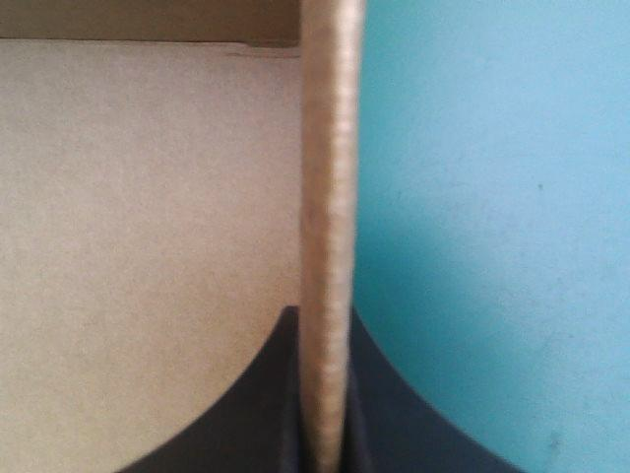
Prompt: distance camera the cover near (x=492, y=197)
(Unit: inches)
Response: 12

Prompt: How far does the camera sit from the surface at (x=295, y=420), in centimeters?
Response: 7

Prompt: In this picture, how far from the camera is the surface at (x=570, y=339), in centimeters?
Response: 28

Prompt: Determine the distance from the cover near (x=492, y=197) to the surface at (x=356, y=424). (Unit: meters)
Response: 0.26

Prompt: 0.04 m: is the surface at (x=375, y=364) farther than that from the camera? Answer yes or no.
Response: Yes

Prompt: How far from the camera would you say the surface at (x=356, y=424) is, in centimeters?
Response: 7

